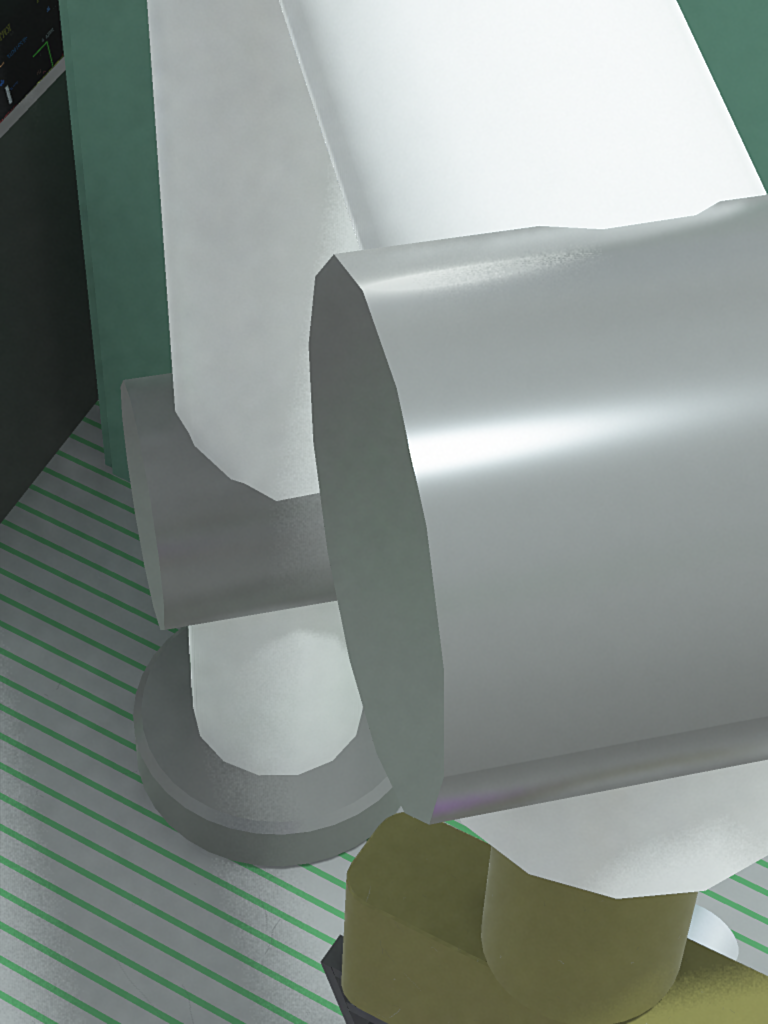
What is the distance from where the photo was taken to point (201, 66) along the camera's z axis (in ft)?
2.079

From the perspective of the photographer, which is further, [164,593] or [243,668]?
[243,668]

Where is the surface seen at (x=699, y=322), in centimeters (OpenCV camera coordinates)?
(5.1, -3.1, 32.8)

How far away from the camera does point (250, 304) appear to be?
2.291ft

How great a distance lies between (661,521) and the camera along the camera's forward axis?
318 mm

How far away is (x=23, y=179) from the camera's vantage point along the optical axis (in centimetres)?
93.7

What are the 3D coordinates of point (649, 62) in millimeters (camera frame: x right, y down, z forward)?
(50, -84, 379)

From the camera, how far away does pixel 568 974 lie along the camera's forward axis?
436mm

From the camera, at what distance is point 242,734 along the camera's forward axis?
0.889m

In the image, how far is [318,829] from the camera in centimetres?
89.6

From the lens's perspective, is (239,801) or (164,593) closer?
(164,593)

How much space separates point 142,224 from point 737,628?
0.633 m

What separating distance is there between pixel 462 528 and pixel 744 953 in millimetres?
635

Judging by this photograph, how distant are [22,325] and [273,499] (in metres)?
0.273

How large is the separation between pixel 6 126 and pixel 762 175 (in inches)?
14.28

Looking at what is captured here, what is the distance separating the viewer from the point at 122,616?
1007 millimetres

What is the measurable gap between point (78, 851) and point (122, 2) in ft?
1.230

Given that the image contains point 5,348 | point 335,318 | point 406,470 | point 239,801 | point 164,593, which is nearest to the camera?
point 406,470

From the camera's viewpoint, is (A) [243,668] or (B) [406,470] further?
(A) [243,668]

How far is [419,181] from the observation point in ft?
1.235

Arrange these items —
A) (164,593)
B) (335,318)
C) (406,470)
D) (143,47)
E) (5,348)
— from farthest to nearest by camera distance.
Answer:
(5,348) → (143,47) → (164,593) → (335,318) → (406,470)

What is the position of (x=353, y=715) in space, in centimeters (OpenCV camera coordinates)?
(-1.4, 9.1, 90.8)

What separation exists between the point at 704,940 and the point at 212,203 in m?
0.285
